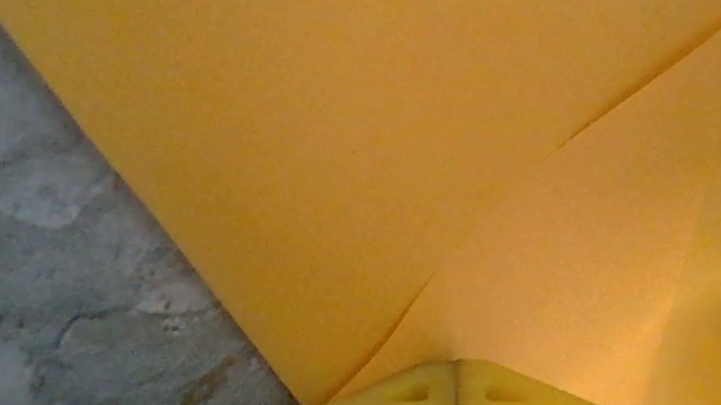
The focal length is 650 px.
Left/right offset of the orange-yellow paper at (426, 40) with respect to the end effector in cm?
left 0.4

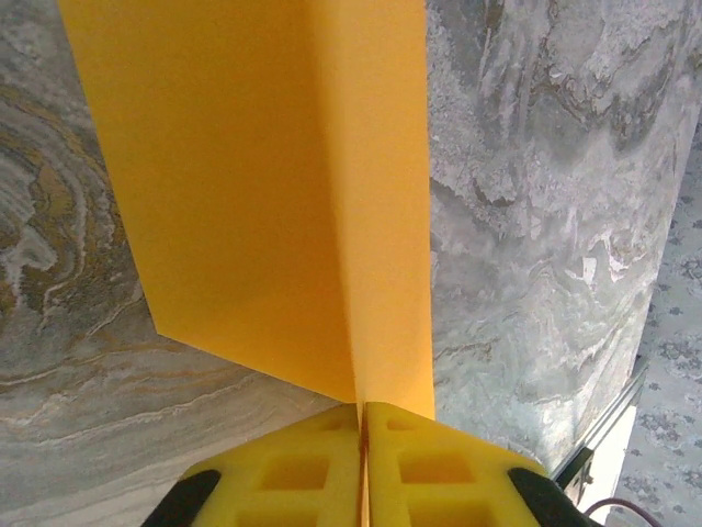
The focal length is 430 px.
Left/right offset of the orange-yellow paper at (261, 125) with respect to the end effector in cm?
left 1.7

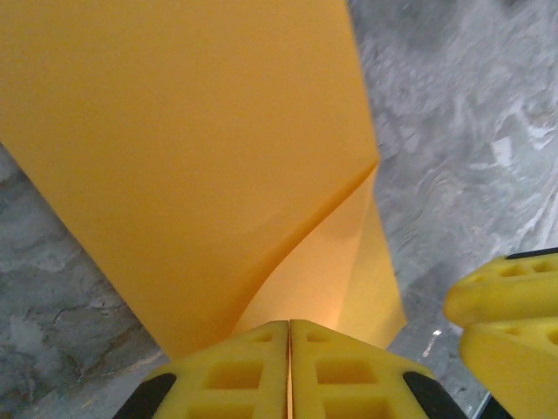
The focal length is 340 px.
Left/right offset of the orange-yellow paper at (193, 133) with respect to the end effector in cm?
left 2.6

